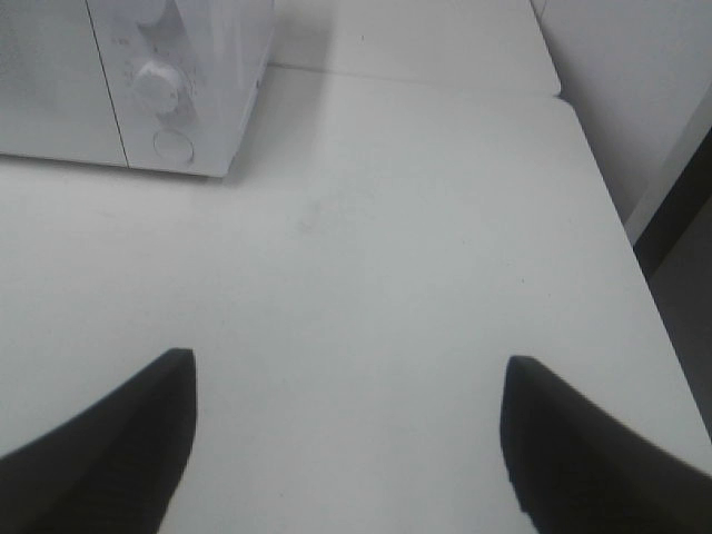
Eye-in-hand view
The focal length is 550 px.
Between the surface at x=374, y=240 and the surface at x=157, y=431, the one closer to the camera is the surface at x=157, y=431.
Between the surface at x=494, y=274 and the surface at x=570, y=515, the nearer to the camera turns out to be the surface at x=570, y=515.
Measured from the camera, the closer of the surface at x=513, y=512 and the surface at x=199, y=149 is the surface at x=513, y=512.
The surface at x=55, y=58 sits 45.1 cm from the camera.
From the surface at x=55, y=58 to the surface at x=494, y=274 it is 40.5 cm.
